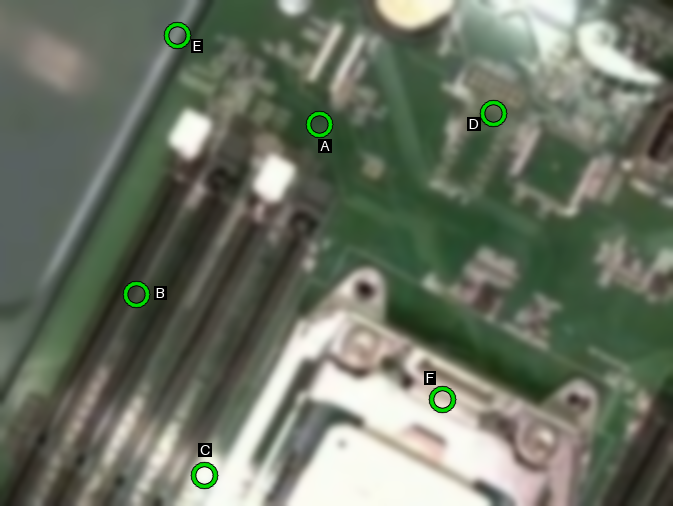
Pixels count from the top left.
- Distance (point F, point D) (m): 0.07
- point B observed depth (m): 0.21
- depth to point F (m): 0.21
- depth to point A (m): 0.21
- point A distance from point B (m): 0.06
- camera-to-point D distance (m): 0.21
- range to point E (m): 0.20
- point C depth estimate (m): 0.21
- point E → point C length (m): 0.10
